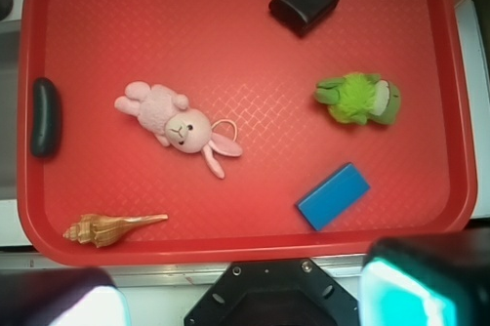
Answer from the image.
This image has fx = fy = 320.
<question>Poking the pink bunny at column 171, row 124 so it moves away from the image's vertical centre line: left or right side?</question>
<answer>right</answer>
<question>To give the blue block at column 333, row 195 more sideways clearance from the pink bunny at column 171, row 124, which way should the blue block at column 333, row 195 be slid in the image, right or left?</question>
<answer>right</answer>
